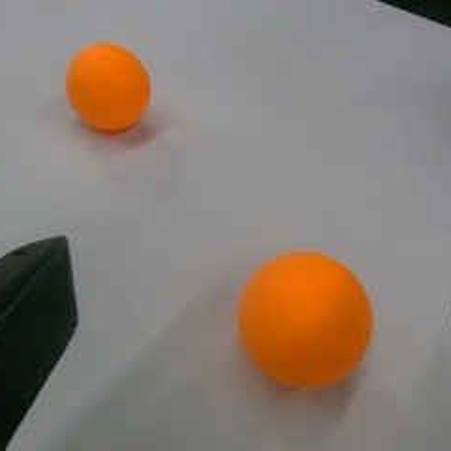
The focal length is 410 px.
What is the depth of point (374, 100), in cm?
27.5
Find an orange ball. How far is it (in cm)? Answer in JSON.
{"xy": [305, 314], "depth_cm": 10.8}
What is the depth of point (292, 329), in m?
0.108
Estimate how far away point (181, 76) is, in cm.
26.1
